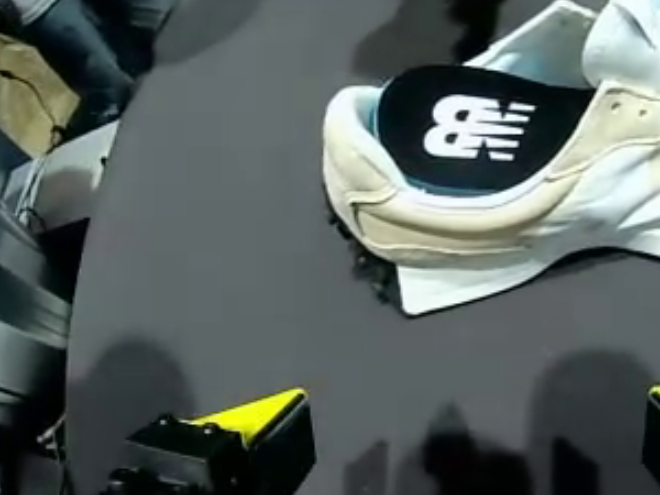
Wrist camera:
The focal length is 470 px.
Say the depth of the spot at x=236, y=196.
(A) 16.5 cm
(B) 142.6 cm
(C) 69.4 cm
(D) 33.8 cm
(D) 33.8 cm
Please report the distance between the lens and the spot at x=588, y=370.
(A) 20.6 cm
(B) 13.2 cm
(A) 20.6 cm
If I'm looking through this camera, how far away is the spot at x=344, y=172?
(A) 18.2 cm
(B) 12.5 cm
(A) 18.2 cm
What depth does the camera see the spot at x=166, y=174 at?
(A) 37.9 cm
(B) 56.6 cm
(A) 37.9 cm
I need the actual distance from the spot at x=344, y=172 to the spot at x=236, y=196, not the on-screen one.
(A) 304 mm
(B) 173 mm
(B) 173 mm
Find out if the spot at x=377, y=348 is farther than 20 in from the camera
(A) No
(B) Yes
(A) No
